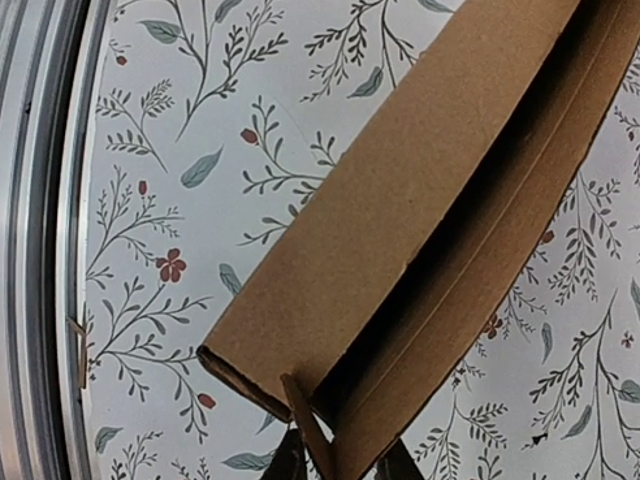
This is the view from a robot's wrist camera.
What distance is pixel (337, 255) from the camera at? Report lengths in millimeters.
115 mm.
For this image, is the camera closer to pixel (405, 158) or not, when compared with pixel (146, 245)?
Yes.
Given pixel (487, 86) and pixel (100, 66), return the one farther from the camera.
Pixel (100, 66).
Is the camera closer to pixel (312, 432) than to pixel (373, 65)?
Yes.
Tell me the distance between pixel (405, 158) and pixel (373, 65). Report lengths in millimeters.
154 mm.
